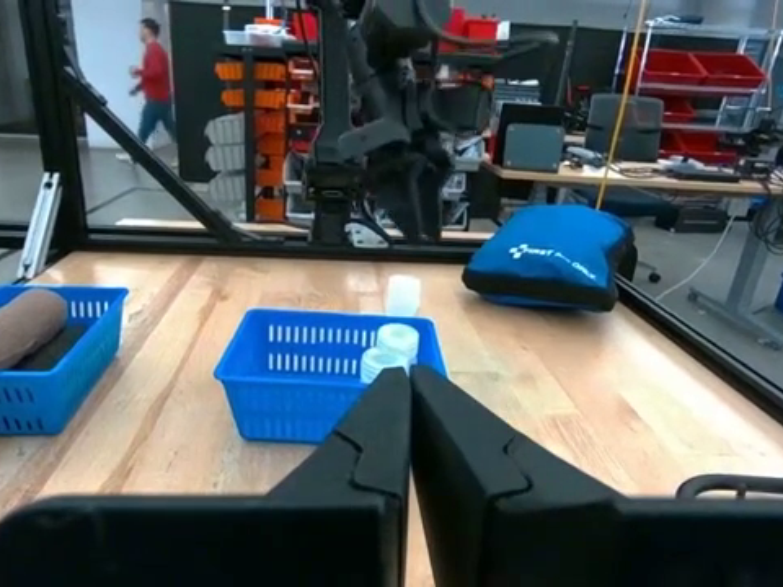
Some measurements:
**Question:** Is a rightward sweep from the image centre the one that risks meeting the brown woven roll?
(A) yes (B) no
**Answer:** (B)

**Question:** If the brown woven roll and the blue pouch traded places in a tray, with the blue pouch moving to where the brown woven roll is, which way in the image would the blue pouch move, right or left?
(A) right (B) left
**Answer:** (B)

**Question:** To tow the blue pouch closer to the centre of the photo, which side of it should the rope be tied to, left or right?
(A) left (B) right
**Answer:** (A)

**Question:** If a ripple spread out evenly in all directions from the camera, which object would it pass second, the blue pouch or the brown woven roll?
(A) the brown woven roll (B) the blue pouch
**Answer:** (B)

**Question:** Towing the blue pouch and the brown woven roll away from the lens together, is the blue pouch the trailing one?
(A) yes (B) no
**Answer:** (B)

